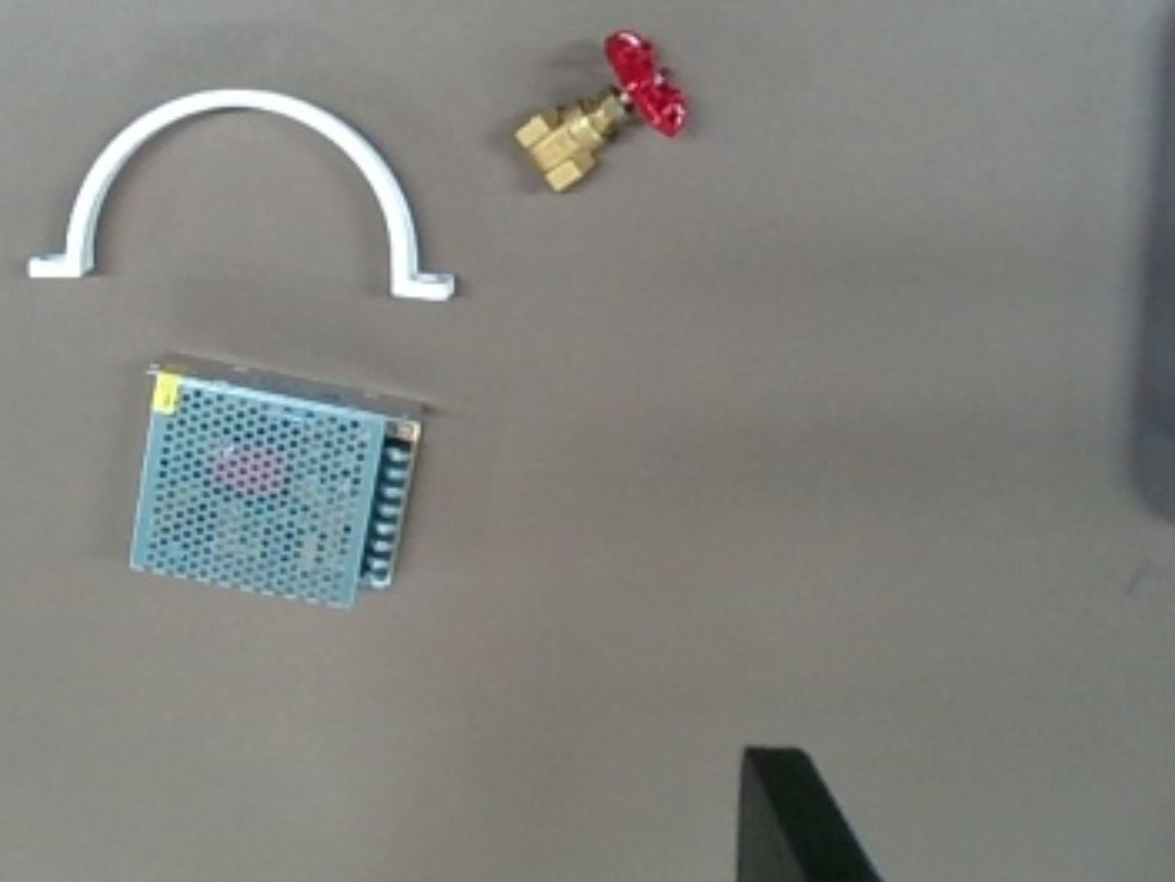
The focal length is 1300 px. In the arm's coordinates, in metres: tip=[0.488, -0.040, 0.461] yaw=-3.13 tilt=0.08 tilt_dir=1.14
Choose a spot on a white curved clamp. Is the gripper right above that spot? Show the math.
White curved clamp: pixel (415, 282)
Spot straight below the gripper: (451, 300)
Offset right in the picture ≈ -0.015 m
Offset up in the picture ≈ 0.012 m
Picture right, in the arm's axes = (cos(yaw), sin(yaw)) = (cos(-3.13), sin(-3.13)) = (-1.000, -0.012)
Picture up, in the arm's axes = (-sin(yaw), cos(yaw)) = (0.012, -1.000)
Move = offset right × picture right + offset up × picture up = -0.015 × (-1.000, -0.012) + 0.012 × (0.012, -1.000) = (0.015, -0.012) m
Goal = tip + move = (0.488, -0.040) + (0.015, -0.012) = (0.503, -0.052) m
Distance to move = √(0.015² + (-0.012)²) = 0.019 m
Lined up (within 0.02 m)? 0.019 < 0.02, so yes
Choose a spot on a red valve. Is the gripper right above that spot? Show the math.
Red valve: pixel (645, 81)
Spot straight below the gripper: (451, 300)
Offset right in the picture ≈ 0.088 m
Offset up in the picture ≈ 0.101 m
Picture right, in the arm's axes = (cos(yaw), sin(yaw)) = (cos(-3.13), sin(-3.13)) = (-1.000, -0.012)
Picture up, in the arm's axes = (-sin(yaw), cos(yaw)) = (0.012, -1.000)
Move = offset right × picture right + offset up × picture up = 0.088 × (-1.000, -0.012) + 0.101 × (0.012, -1.000) = (-0.087, -0.102) m
Goal = tip + move = (0.488, -0.040) + (-0.087, -0.102) = (0.401, -0.142) m
Distance to move = √((-0.087)² + (-0.102)²) = 0.134 m
Lined up (within 0.02 m)? 0.134 ≥ 0.02, so no
